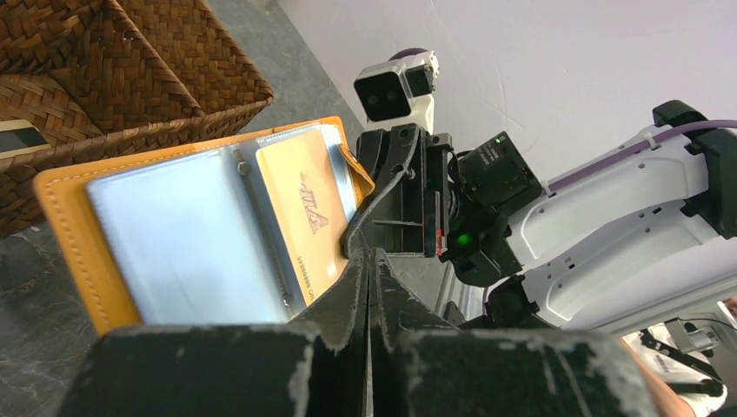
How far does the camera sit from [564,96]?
0.685 m

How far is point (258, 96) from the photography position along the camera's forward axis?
1.125ft

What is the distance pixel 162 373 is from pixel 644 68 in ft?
2.679

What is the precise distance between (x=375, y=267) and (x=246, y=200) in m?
0.082

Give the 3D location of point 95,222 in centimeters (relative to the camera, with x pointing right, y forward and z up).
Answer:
(-8.7, 11.6, -0.4)

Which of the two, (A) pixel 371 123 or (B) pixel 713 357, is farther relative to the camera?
(B) pixel 713 357

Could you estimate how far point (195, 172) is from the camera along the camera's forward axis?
0.498 ft

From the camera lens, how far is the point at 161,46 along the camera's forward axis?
0.345 m

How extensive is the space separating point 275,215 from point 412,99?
18.4cm

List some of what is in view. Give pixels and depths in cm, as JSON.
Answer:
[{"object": "credit cards", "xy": [304, 217], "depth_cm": 19.1}]

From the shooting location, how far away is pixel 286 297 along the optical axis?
0.188 metres

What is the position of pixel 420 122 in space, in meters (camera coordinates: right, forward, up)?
(0.037, 0.310, 0.072)

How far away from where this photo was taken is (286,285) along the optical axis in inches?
7.31

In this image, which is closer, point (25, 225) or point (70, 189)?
point (70, 189)

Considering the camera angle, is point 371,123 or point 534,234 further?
point 534,234

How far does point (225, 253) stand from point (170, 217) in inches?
1.16

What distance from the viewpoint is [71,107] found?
257mm

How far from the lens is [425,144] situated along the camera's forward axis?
0.954 ft
